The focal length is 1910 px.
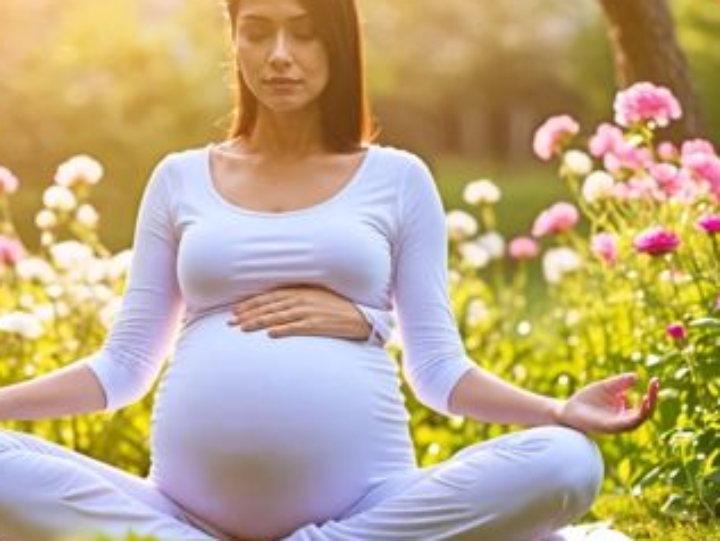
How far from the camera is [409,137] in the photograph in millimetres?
21349

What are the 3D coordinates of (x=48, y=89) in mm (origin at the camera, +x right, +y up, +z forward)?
(-1994, 1159, 12115)

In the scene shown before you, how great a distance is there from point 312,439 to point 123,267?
197cm

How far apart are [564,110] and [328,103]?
56.2ft

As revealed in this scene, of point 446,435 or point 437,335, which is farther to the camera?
point 446,435

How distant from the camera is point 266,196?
13.6 ft

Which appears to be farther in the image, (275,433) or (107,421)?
(107,421)

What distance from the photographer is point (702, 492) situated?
4.63 metres

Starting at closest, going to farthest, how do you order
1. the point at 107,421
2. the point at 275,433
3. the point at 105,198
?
the point at 275,433 → the point at 107,421 → the point at 105,198

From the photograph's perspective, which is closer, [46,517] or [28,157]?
[46,517]

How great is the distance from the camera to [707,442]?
15.4ft

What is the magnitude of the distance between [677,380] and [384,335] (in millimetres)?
987

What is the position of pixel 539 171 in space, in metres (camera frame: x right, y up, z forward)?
(1.80, 1.00, 19.33)

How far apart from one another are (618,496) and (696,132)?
5.55ft

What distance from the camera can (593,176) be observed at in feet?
18.0

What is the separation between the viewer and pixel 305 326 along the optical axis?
3.96 metres

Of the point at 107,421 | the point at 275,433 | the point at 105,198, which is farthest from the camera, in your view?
the point at 105,198

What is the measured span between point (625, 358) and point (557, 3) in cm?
1742

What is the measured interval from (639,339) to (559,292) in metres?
1.07

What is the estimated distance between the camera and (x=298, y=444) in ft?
12.7

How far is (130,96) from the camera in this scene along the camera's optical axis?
12402 mm

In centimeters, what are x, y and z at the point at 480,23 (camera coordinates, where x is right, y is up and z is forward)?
(142, 290, 2256)

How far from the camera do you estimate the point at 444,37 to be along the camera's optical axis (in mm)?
22606
